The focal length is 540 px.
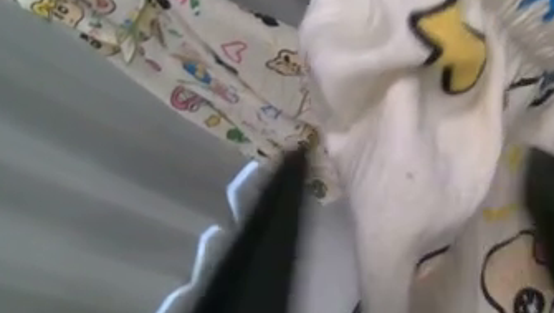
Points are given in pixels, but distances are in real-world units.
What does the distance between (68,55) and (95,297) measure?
0.596 metres

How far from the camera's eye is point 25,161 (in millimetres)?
1193

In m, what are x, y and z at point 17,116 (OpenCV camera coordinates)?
(-0.498, -0.076, 1.157)

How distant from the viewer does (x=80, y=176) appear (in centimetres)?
127.6

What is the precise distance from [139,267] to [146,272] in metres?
0.029

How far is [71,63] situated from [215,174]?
0.485 m

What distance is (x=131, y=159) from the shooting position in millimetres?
1339

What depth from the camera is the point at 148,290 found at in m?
1.499

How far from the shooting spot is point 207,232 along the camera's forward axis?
5.110 feet

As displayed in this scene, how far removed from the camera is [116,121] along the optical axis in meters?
1.301

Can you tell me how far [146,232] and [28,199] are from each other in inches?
11.84

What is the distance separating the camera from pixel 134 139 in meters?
1.342

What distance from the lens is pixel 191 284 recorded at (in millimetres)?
1563

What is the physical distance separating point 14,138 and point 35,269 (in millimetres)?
308

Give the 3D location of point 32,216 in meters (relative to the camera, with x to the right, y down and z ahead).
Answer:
(-0.507, 0.128, 1.236)

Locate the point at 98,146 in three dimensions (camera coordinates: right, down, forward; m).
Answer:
(-0.385, -0.020, 1.277)

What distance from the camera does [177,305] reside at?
1.548 m
